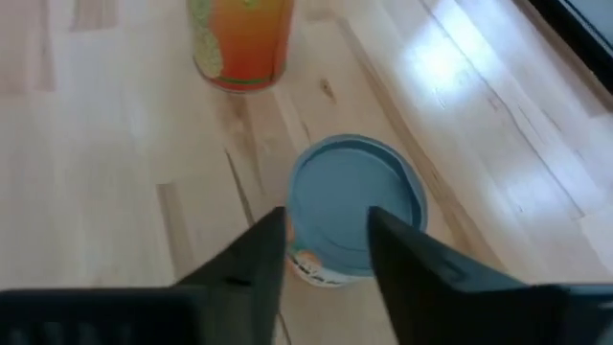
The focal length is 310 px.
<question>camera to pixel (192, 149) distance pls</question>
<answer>Roughly 19.5 centimeters</answer>
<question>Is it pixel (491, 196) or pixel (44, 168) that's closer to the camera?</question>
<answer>Pixel (44, 168)</answer>
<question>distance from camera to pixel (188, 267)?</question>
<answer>Roughly 16.5 centimeters</answer>
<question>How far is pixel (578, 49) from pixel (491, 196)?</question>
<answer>Roughly 22.3 centimeters</answer>
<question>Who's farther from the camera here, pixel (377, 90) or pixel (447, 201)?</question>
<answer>Pixel (377, 90)</answer>
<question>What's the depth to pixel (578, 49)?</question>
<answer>Roughly 31.5 centimeters</answer>
